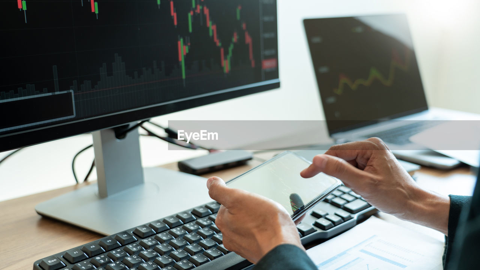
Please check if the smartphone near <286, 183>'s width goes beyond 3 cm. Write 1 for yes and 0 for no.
1

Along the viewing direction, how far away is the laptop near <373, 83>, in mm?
approx. 1044 mm

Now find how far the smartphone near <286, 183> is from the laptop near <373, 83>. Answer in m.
approx. 0.384 m

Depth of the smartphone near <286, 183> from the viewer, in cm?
approx. 72.9 cm

